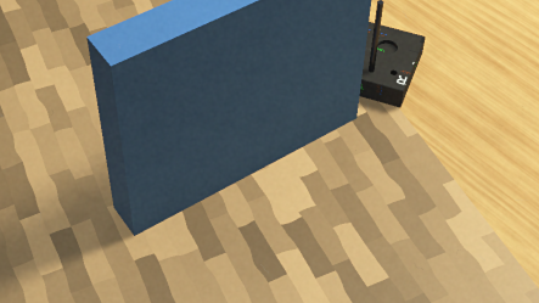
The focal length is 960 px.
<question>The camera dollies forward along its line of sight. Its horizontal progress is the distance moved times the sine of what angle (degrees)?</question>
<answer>40°</answer>
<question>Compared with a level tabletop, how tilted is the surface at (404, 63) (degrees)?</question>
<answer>0°</answer>
